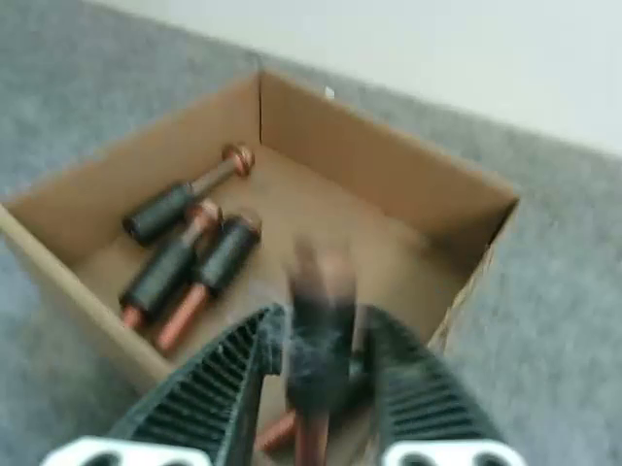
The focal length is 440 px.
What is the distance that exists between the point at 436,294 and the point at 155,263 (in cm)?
13.1

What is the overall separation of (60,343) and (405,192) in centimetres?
17.3

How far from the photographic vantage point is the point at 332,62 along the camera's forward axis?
0.345 metres

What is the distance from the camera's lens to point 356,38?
32.4 centimetres

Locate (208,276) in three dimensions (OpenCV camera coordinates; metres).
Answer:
(-0.049, 0.019, 0.190)

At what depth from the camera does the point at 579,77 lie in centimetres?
28.2

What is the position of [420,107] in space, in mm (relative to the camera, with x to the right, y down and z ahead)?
(73, -95, 329)

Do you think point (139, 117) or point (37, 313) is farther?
point (139, 117)

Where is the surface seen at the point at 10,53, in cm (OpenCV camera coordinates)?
(-23.8, -13.7, 33.1)

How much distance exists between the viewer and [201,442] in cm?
7.9

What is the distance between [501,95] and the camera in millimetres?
311

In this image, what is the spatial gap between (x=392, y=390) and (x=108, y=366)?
5.33 inches

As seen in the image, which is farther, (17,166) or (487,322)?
(17,166)

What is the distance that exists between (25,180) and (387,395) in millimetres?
244

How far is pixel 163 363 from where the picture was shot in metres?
0.130

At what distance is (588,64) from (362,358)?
266 mm

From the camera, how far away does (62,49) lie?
34.1 cm

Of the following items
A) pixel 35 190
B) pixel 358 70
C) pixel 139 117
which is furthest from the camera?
pixel 358 70

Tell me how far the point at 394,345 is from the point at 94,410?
0.126 metres

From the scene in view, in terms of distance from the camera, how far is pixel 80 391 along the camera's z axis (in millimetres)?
171

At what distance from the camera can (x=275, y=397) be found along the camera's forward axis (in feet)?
0.574

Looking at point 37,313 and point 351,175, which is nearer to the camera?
point 37,313

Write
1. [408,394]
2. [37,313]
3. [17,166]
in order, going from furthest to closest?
[17,166], [37,313], [408,394]
